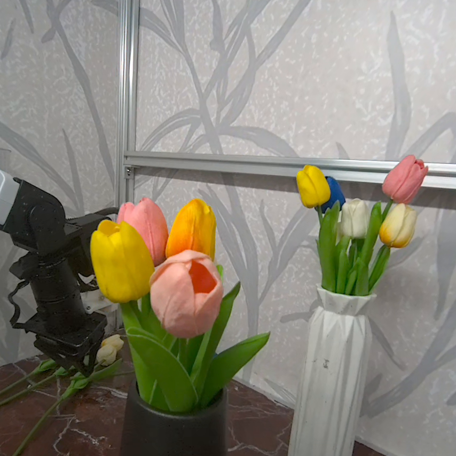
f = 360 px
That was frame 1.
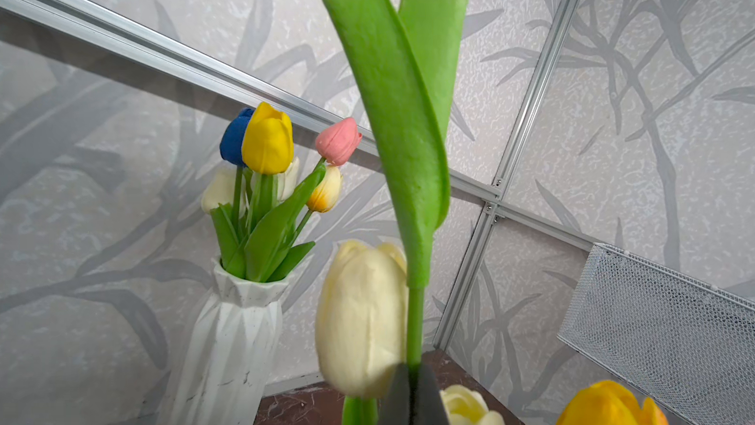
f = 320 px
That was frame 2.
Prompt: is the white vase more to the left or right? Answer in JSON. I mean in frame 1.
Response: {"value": "right"}

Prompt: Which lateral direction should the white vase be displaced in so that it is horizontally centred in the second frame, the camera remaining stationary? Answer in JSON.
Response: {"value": "right"}

